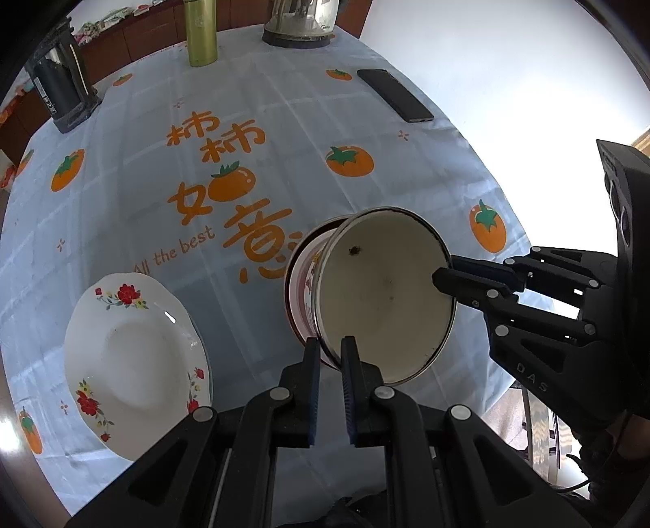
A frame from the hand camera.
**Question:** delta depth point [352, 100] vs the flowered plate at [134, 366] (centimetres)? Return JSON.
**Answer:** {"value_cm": 15.0}

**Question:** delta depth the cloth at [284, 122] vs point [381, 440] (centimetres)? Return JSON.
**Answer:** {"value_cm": 22.1}

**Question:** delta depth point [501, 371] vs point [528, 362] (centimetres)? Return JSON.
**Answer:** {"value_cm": 18.5}

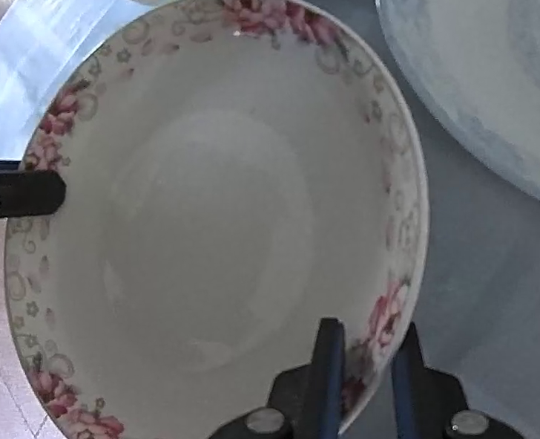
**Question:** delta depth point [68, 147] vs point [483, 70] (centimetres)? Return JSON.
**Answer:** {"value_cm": 4.6}

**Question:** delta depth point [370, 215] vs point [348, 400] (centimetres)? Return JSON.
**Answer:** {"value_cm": 2.8}

